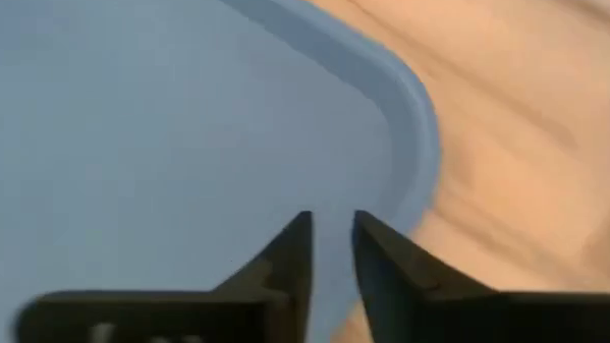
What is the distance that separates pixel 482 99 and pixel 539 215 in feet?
0.233

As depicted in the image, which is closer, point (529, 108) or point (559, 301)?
point (559, 301)

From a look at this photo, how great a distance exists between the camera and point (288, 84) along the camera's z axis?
212 millimetres

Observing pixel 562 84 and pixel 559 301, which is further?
pixel 562 84

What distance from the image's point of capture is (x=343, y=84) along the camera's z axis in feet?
0.677

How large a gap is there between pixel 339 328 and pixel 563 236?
0.417ft

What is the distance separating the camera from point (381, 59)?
0.626 feet

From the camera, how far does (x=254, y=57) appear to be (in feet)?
0.718

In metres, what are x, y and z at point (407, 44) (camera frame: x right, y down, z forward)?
(0.065, -0.080, 0.209)

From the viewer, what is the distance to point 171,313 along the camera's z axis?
35 mm

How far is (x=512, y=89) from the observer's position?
19.1 cm

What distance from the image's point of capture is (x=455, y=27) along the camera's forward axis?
204 millimetres

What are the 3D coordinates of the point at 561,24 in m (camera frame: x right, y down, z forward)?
(0.148, -0.085, 0.191)

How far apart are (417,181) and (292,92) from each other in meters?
0.094

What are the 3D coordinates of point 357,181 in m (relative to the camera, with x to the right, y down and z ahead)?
(0.031, 0.006, 0.196)

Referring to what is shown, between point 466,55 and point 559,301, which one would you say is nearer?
point 559,301

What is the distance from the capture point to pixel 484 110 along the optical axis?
0.193 metres

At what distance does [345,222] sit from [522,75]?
0.435 feet

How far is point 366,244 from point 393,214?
0.099 metres

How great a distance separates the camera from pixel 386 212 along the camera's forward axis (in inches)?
7.30
